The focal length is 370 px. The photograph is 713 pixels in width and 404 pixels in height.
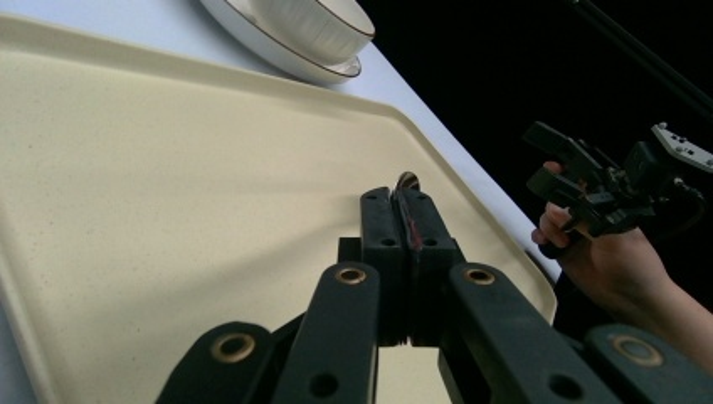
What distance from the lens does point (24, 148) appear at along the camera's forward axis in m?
0.125

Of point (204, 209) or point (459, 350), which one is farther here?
point (204, 209)

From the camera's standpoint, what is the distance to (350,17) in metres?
0.344

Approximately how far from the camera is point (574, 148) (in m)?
0.380

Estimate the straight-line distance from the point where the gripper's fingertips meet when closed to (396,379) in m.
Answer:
0.096

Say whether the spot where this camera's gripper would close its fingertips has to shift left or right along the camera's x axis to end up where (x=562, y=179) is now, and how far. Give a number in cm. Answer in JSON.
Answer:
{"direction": "right", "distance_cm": 16.6}

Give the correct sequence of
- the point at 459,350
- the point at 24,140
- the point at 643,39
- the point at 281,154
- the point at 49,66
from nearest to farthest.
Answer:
the point at 459,350, the point at 24,140, the point at 49,66, the point at 281,154, the point at 643,39

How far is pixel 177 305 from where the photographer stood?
0.126 meters

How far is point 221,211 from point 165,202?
2.4cm

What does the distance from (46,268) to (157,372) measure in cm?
4.5

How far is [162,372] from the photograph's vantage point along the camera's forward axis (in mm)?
110

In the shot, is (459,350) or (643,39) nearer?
(459,350)

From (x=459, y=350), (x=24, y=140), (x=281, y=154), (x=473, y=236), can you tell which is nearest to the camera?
(x=459, y=350)

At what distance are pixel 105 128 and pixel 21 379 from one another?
0.329 ft

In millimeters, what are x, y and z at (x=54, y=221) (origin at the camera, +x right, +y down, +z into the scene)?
(-98, 6, 117)

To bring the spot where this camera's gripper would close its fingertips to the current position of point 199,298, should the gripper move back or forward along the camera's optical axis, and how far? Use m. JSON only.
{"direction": "forward", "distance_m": 0.019}

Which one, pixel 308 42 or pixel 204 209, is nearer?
pixel 204 209

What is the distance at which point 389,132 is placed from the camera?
15.21 inches

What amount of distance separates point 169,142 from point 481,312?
163mm

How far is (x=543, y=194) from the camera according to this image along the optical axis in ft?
1.040

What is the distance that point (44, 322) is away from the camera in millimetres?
98

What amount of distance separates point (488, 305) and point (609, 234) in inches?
13.87

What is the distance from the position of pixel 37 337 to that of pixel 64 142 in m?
0.076

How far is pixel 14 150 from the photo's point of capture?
123 mm

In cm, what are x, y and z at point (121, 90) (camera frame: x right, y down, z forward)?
(-11.2, -5.4, 17.3)

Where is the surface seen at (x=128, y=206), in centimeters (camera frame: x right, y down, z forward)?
(-8.7, 0.1, 13.8)

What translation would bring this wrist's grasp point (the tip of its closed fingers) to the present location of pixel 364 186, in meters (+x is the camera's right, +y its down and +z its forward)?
(-0.004, -0.020, 0.161)
